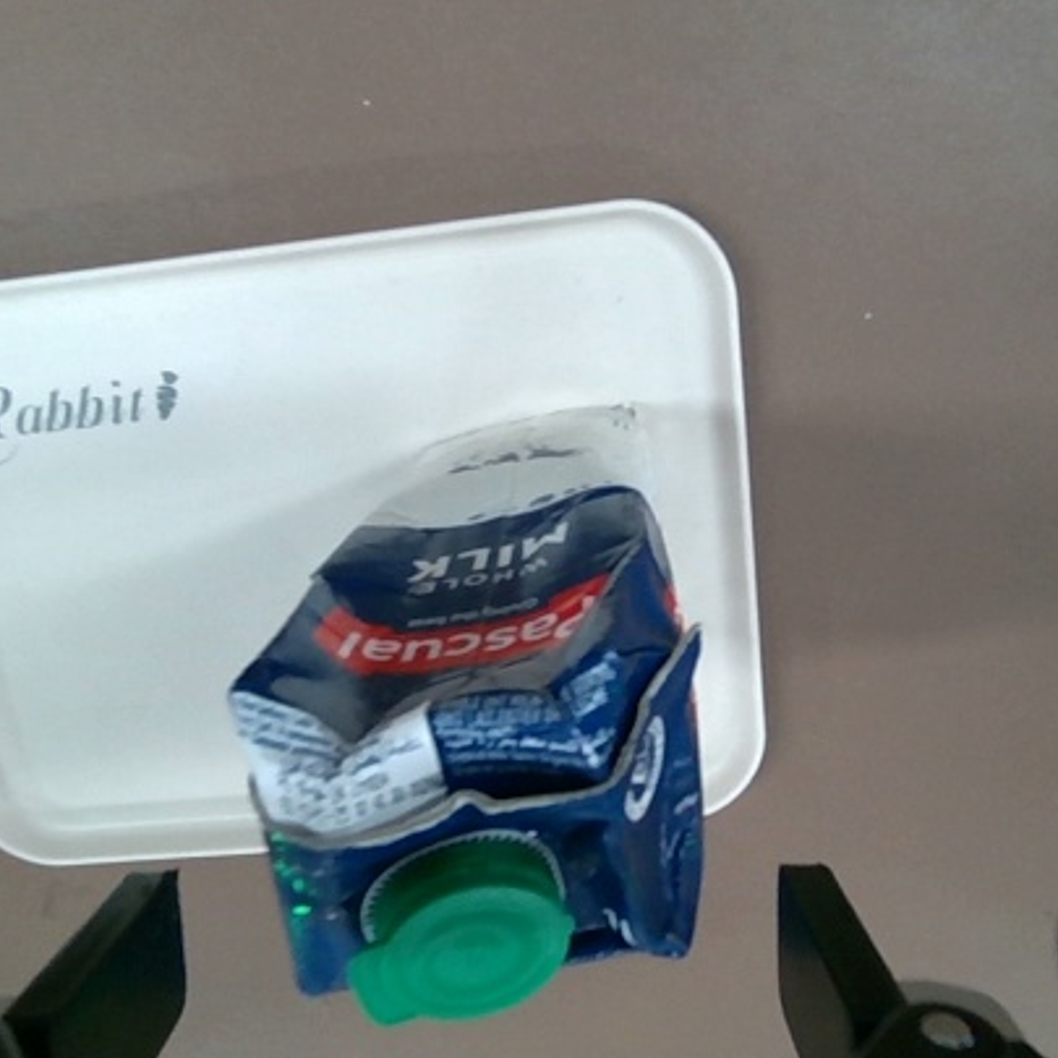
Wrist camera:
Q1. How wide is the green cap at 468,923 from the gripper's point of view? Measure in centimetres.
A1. I'd say 3.3 centimetres.

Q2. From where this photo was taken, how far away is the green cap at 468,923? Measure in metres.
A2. Somewhere near 0.150 metres.

